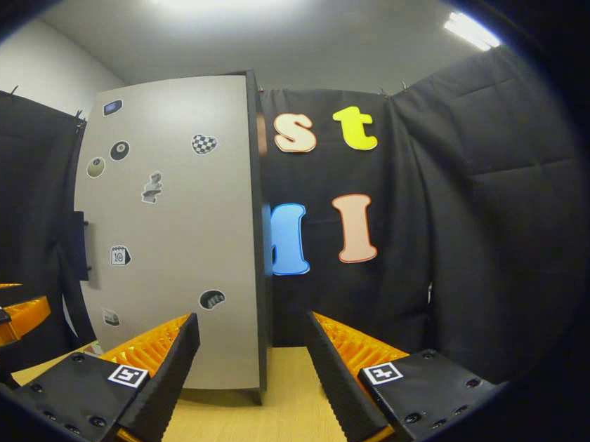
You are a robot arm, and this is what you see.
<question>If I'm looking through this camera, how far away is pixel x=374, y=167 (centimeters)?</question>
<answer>94.4 cm.</answer>
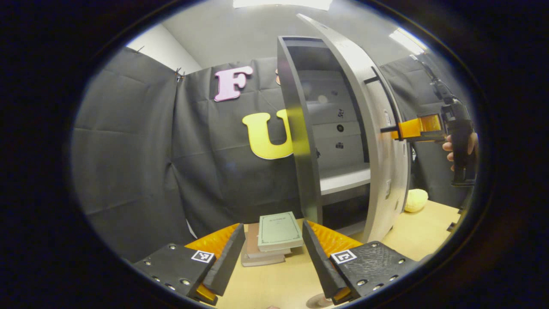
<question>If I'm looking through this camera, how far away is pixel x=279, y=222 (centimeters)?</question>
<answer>57.6 cm.</answer>
